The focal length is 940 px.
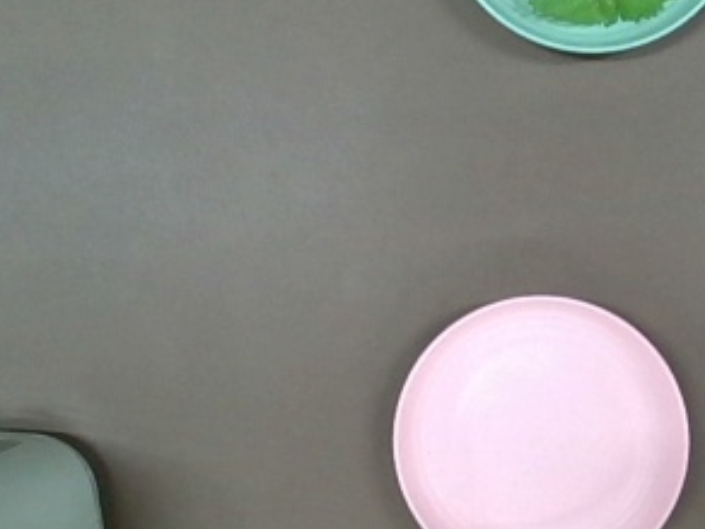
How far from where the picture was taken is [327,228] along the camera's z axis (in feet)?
2.169

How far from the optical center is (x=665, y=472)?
23.88 inches

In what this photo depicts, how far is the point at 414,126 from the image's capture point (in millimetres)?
649

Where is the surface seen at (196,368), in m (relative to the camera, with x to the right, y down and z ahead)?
(-0.108, 0.074, 0.679)

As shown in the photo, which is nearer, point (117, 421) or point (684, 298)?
point (684, 298)

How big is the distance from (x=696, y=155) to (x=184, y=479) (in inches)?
16.74

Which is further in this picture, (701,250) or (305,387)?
(305,387)

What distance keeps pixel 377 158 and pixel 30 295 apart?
263 millimetres

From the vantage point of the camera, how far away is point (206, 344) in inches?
26.65

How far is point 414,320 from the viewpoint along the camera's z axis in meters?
0.654

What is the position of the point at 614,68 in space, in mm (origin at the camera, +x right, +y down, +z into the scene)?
(176, -131, 626)

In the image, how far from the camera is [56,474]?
0.641 metres

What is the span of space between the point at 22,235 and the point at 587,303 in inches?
15.53

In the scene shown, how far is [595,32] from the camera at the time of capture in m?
0.618

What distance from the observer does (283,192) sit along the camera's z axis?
2.180 ft

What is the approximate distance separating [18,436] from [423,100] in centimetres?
36.4

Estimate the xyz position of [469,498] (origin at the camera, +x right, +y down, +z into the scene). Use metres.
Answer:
(0.082, 0.165, 0.646)

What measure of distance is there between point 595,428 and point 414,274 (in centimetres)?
16.6

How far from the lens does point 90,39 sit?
680mm

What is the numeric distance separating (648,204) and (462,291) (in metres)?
0.141

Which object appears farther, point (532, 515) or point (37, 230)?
point (37, 230)
